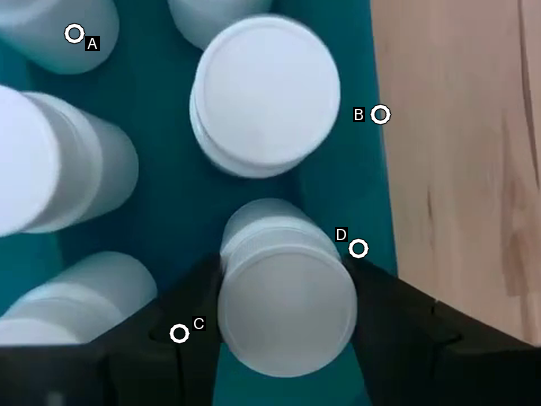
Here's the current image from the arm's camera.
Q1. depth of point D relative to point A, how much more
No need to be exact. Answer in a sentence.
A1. Point D sits 0.05 m further back.

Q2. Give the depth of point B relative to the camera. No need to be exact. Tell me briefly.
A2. 0.17 m from the camera.

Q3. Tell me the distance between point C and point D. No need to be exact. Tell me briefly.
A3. Looks like 0.12 m.

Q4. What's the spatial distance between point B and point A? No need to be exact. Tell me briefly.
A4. Close to 0.13 m.

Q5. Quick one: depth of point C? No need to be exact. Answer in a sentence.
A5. I'd estimate 0.06 m.

